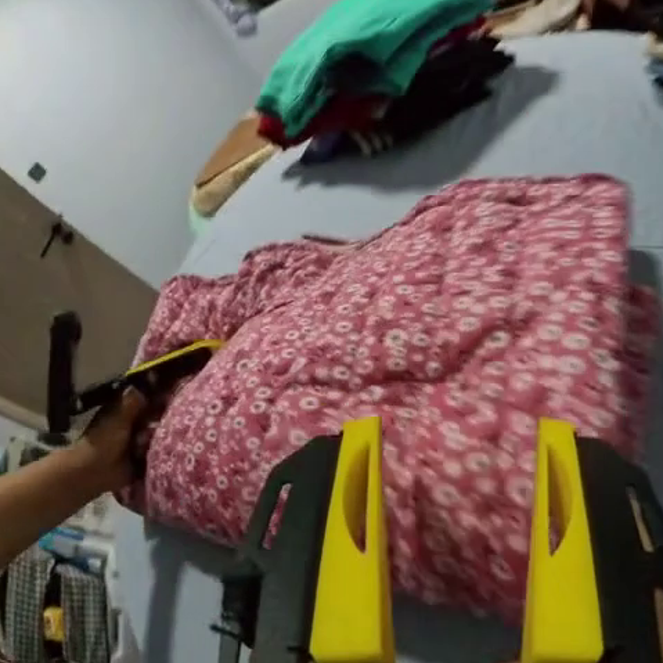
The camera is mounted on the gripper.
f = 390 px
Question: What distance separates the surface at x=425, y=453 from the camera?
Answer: approximately 17.2 cm

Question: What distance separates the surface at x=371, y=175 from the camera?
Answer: approximately 53.0 cm

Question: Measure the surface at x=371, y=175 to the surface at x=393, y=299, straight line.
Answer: approximately 33.6 cm

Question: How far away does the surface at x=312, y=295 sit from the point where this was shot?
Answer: approximately 31.3 cm

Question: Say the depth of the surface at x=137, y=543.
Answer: approximately 43.5 cm

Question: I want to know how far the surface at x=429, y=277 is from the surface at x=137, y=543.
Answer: approximately 46.9 cm

